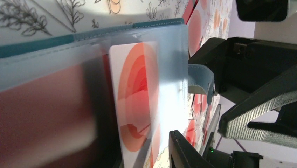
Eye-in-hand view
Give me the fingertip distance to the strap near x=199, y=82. It's 2.8 in.
